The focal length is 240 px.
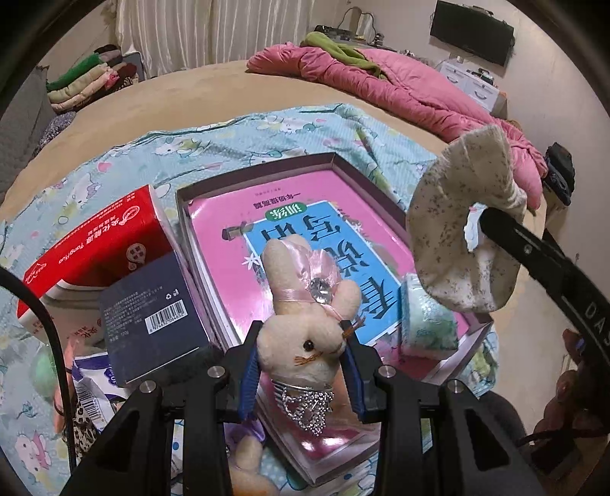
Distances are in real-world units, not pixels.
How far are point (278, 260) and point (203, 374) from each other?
7.1cm

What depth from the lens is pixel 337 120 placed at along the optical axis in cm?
47.5

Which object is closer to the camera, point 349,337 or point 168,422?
point 168,422

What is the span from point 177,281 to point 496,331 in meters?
0.343

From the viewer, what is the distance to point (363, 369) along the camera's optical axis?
0.260 ft

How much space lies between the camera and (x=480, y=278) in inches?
3.95

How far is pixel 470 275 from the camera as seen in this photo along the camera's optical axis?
4.14 inches

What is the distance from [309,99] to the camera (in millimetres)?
559

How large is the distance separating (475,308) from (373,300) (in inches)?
4.43

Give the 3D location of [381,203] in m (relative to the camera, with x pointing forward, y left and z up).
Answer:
(0.272, -0.097, 0.078)

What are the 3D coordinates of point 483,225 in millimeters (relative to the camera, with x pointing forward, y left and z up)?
(104, -105, 24)

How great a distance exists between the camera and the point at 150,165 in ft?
1.029

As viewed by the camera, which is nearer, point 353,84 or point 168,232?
point 168,232

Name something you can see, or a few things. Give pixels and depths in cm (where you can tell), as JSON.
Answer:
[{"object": "red carton", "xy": [95, 237]}, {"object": "dark blue carton", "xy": [152, 324], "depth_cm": 11.8}, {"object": "plush rabbit", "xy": [305, 336], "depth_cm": 9.8}, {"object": "open box", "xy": [183, 206], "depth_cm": 22.8}, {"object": "tissue pack", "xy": [426, 316], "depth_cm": 17.4}, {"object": "pink book", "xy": [228, 260], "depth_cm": 21.8}]

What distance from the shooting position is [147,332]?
0.379 ft

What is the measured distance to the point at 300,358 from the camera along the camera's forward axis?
0.094 metres

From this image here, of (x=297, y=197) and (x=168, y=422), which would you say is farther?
(x=297, y=197)

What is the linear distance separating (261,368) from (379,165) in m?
0.352
